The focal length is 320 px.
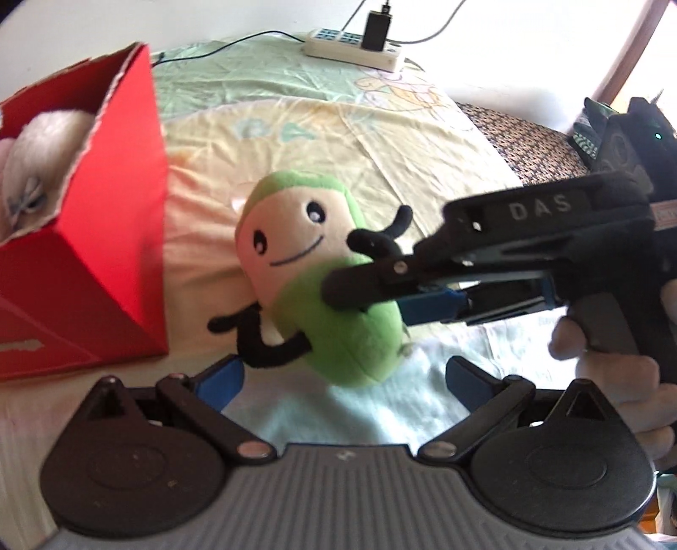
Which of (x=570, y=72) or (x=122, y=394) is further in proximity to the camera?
(x=570, y=72)

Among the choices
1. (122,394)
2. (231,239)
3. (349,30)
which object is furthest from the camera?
(349,30)

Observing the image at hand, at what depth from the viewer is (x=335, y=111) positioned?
33.3cm

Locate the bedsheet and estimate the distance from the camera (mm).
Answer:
[381, 139], 318 mm

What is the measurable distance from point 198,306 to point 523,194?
192mm

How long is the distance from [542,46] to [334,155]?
33.45 inches

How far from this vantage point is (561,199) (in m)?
0.08

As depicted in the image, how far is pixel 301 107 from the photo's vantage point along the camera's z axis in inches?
12.81

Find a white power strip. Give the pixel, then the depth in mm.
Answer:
(351, 46), 400 mm

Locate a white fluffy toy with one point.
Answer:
(38,169)

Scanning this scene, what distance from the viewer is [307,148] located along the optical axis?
289 mm

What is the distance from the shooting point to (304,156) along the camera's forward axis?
0.924 feet

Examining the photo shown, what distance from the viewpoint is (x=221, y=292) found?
0.20 meters

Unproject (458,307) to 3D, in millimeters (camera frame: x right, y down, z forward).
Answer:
(59, 15, 163)

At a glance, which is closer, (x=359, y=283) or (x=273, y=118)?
(x=359, y=283)

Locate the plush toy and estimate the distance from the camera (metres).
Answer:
(313, 279), 0.141 metres

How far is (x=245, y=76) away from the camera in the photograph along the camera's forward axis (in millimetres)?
354

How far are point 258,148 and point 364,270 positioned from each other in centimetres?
21.5

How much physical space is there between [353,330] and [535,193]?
0.09 m

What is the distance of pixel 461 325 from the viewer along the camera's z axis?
218 millimetres

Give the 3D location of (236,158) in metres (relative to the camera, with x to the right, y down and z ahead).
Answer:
(-0.105, -0.114, 0.265)
